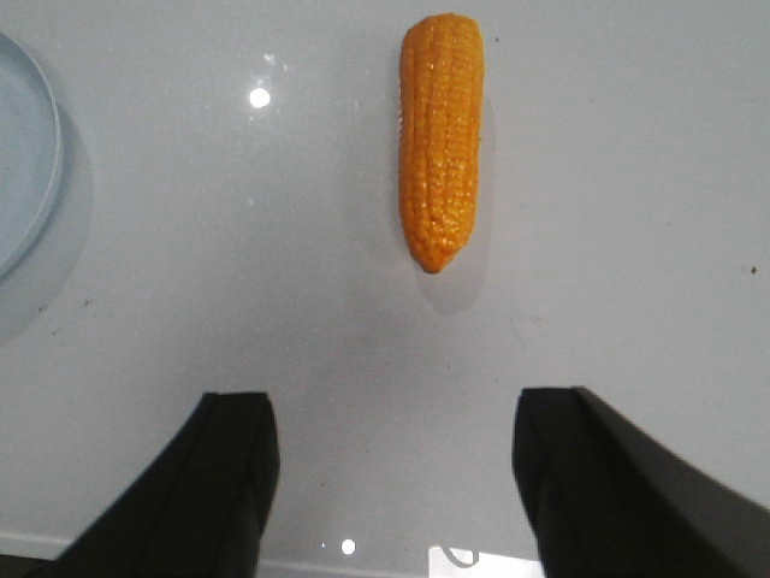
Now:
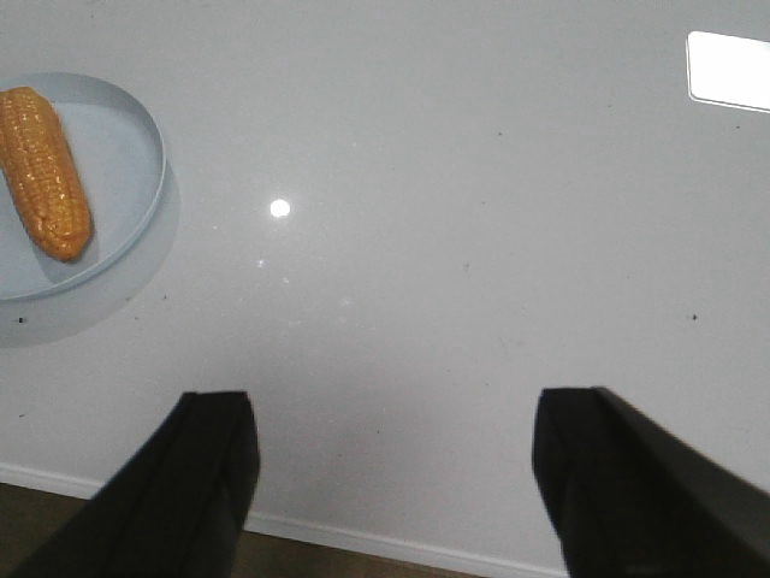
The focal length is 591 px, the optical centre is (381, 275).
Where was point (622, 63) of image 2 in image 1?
out of view
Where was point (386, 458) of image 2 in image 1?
[375, 479]
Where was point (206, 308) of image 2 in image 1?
[139, 313]
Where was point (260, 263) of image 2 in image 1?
[199, 246]
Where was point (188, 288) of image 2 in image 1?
[113, 288]
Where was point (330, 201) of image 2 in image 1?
[279, 155]
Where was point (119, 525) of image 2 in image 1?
on the gripper
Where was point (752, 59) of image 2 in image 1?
out of view
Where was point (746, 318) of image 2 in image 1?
out of view
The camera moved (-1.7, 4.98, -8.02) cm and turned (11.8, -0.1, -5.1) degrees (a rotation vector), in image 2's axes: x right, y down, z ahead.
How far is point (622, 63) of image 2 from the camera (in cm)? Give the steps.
In image 1: out of view, so can't triangulate
Estimated depth ≈ 48.3 cm
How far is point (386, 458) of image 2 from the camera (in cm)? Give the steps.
In image 1: (375, 479)
Lens distortion: small
With the camera's turn undone = (375, 479) rotated by (-11.8, 0.1, 5.1) degrees = (350, 626)
Shift in y = 626 - 458 = 168 px
Pixels from centre = 626 - 275 = 351 px
Depth = (focal length * move down - pixels from centre * move ahead) / shift = (591 * 4.98 - 351 * (-8.02)) / 168 = (2943.18 - (-2815.02)) / 168 = 5758.2 / 168 = 34.3 cm
